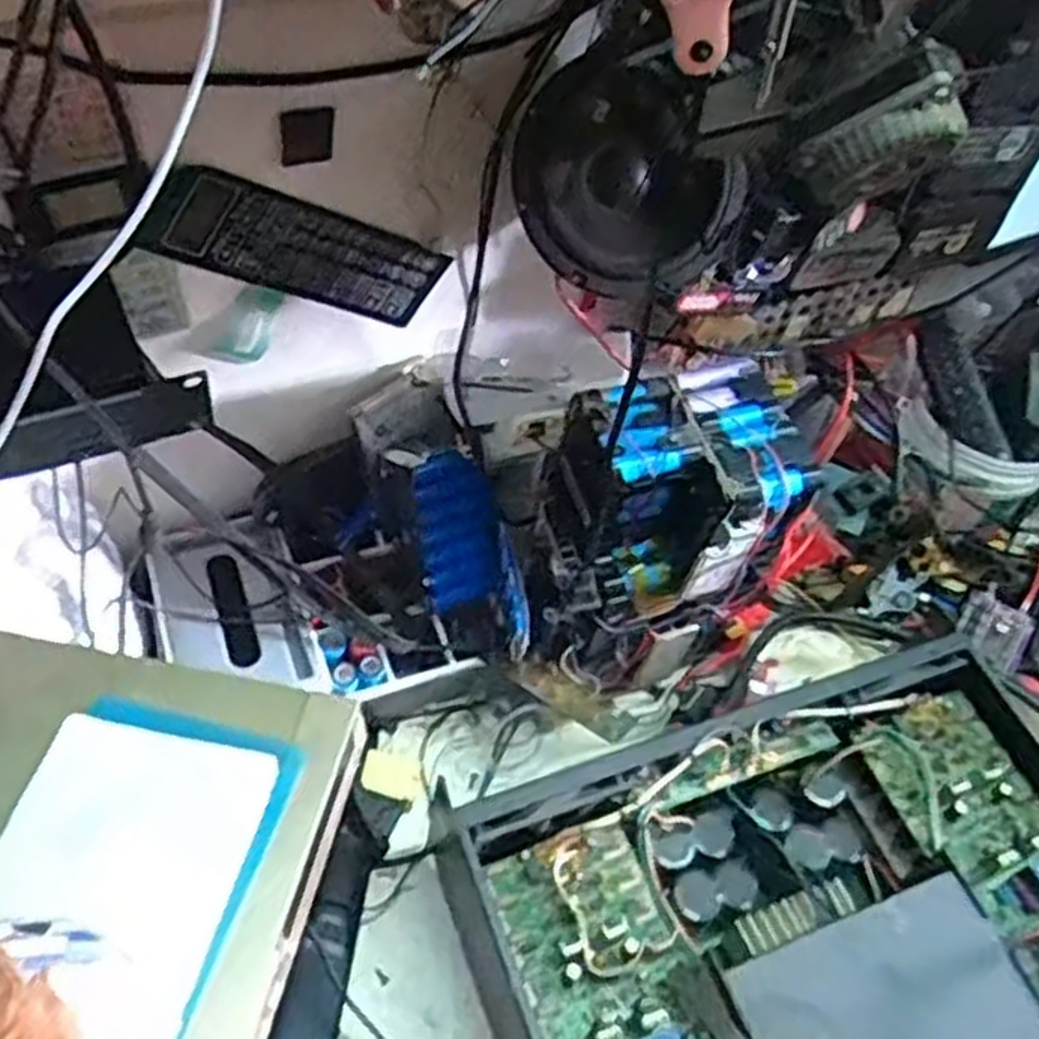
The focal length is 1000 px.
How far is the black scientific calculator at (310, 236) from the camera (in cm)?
69.2
